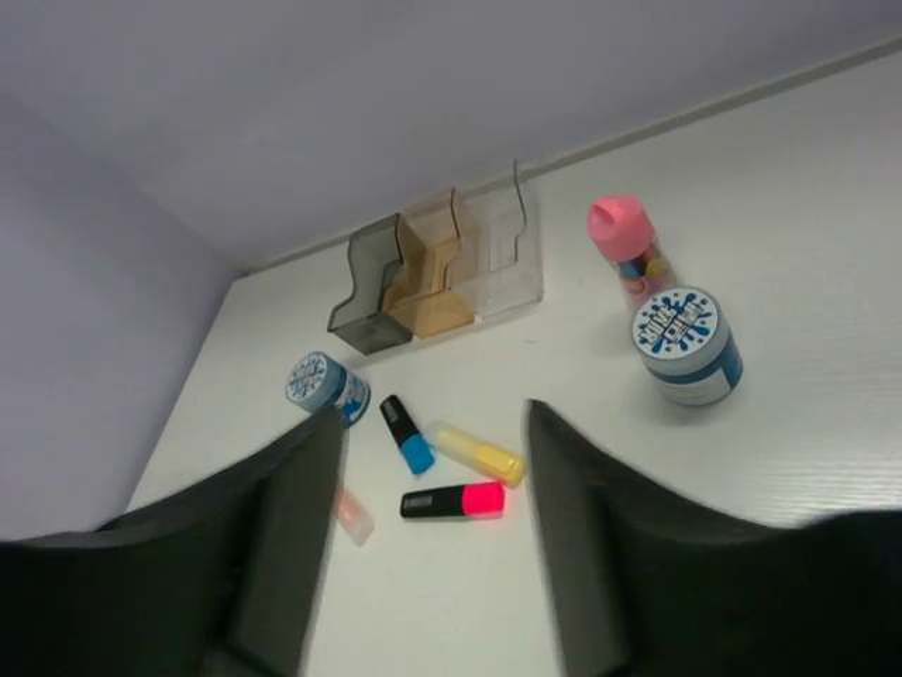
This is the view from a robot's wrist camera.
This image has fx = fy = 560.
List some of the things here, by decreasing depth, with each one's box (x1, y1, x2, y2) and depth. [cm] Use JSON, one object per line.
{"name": "plastic organizer bin", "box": [328, 162, 544, 354], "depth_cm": 67.8}
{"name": "blue and white jar", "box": [286, 351, 371, 427], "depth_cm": 58.4}
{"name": "black and blue marker", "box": [379, 395, 435, 475], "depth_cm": 54.3}
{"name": "pink translucent tube", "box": [337, 489, 375, 547], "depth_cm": 53.5}
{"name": "yellow highlighter", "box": [424, 422, 526, 487], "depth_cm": 46.8}
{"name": "black and pink marker", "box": [400, 481, 505, 519], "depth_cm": 46.1}
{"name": "pink capped bottle", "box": [588, 195, 678, 310], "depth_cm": 38.6}
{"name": "blue and white jar", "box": [631, 286, 743, 406], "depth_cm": 37.5}

